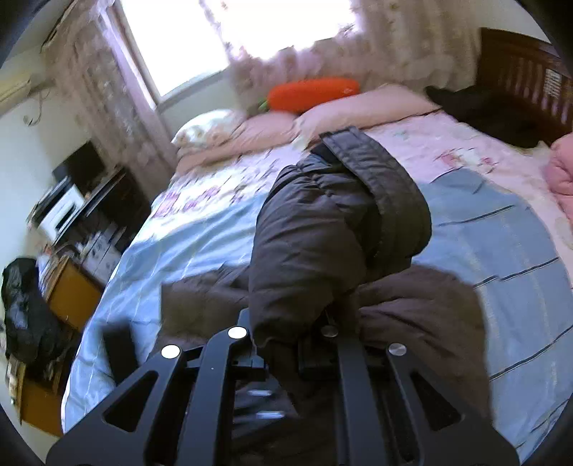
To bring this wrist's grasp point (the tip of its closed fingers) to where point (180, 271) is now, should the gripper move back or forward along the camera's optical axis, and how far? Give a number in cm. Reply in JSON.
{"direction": "forward", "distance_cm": 37.8}

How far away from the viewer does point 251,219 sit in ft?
1.856

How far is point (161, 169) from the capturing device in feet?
4.404

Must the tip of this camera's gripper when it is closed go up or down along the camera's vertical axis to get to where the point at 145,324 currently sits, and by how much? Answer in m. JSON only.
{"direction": "down", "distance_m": 0.176}

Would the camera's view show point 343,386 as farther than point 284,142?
No

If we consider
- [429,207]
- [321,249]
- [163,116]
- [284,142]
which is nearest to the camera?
[321,249]

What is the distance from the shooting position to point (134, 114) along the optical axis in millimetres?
1061

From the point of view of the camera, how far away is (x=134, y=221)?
5.006 ft

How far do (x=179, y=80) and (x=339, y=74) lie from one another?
104.7cm

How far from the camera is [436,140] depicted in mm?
571

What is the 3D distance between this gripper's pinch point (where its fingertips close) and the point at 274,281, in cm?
5.5

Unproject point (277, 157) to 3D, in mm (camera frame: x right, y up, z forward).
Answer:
(-23, 299, 825)

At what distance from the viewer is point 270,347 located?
7.3 centimetres

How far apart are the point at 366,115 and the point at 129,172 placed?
1682 millimetres

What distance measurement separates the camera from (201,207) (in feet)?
2.330

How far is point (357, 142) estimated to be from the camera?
0.101m

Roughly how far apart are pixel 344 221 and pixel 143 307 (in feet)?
1.842

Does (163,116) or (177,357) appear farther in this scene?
(163,116)

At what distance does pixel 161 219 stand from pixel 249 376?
85.6cm

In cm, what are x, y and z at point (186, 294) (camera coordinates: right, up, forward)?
(-15.4, -9.4, 31.6)

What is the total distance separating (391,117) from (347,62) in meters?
0.461

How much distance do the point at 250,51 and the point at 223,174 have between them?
742 mm

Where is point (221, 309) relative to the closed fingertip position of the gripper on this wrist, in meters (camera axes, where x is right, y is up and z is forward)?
(-0.078, -0.057, 0.128)

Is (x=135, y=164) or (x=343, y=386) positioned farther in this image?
(x=135, y=164)

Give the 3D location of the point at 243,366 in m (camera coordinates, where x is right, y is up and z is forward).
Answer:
(-0.014, -0.047, 0.068)

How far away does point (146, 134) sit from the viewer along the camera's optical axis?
118.0 cm

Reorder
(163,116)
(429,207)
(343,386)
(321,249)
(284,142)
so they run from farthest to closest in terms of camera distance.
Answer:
1. (163,116)
2. (284,142)
3. (429,207)
4. (321,249)
5. (343,386)
